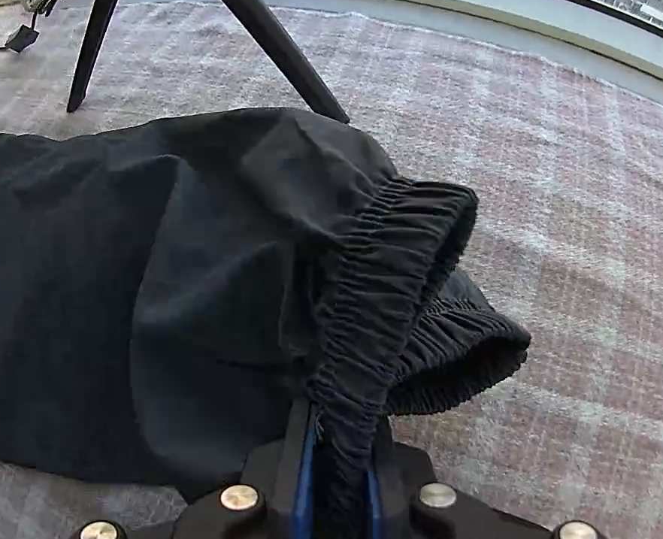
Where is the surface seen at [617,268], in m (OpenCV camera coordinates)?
(0.155, -0.002, 0.217)

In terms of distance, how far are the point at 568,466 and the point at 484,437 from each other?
0.044 meters

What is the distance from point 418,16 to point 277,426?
0.312 m

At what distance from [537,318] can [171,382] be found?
16.8 cm

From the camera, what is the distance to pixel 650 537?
15.5cm

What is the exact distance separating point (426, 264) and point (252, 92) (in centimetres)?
23.0

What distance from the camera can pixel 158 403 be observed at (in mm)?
145

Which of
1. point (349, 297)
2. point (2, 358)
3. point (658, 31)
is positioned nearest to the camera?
point (349, 297)

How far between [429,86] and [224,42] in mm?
158

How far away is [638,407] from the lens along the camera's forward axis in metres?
0.185

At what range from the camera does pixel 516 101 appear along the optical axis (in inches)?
10.68

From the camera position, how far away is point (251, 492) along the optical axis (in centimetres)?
7.6

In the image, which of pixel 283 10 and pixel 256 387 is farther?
pixel 283 10

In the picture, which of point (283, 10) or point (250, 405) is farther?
point (283, 10)

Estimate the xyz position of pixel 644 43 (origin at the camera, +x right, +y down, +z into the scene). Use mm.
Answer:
(246, -183, 273)

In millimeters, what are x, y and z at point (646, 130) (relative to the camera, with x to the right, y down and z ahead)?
(218, -99, 258)

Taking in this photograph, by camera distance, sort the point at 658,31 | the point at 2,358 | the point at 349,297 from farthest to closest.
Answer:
the point at 658,31 → the point at 2,358 → the point at 349,297

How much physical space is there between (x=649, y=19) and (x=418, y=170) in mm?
255

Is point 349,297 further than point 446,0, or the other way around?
point 446,0

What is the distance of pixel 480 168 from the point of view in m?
0.250

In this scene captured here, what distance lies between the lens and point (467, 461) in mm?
184

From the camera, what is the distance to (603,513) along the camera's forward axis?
0.544 ft

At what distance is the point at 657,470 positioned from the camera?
6.68 inches
